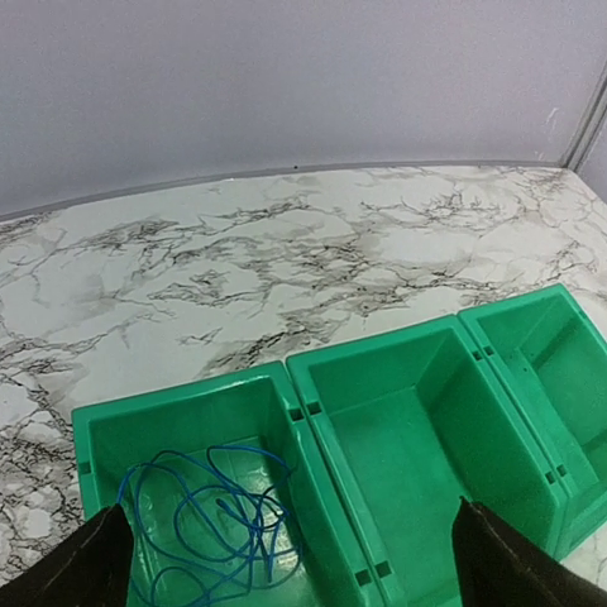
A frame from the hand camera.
Lining my fingers up with the green bin at pixel (x=245, y=407) takes a sideways move of 26 millimetres to the left.
Depth-wise, along the approach, the green bin at pixel (x=245, y=407) lies in front of the fingers by 137 millimetres.
